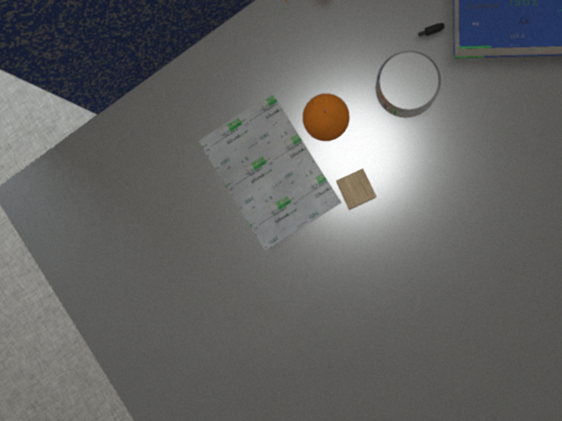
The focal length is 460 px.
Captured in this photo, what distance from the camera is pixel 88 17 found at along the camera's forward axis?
3.429 ft

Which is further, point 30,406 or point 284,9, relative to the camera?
point 30,406

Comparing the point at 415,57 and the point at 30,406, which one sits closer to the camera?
the point at 415,57

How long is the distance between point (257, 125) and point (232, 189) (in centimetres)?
9.8

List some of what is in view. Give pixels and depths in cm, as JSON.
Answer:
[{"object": "book", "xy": [270, 172], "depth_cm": 64.9}, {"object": "block", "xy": [356, 189], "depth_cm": 60.4}, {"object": "can", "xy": [407, 83], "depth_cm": 60.3}, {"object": "plug", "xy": [432, 29], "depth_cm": 62.5}]

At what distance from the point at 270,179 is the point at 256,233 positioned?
79mm

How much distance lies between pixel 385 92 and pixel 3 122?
1445 mm

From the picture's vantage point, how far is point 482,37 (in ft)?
1.944

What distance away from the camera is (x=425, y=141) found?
631mm

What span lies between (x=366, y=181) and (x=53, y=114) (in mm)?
1316

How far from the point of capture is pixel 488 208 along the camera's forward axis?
0.614 metres

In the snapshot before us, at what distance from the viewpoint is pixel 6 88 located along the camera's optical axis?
1586mm

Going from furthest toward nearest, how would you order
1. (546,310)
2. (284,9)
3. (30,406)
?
(30,406) > (284,9) > (546,310)

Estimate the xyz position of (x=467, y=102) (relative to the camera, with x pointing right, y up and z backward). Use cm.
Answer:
(26.0, 15.1, -62.5)

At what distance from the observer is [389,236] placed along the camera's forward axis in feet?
2.074

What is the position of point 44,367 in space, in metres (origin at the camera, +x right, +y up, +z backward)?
(-0.758, -0.506, -1.522)

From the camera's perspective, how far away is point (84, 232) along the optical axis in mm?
698

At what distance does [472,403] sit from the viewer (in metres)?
0.606
